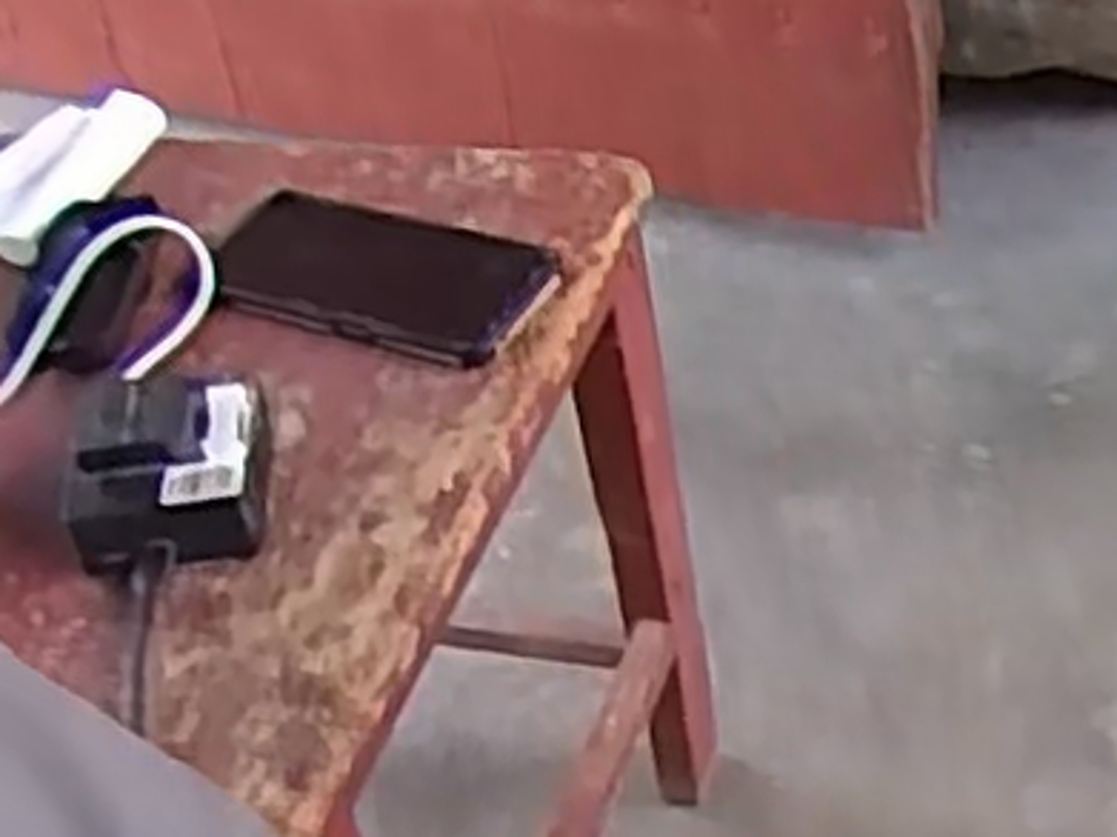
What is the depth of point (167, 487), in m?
0.699
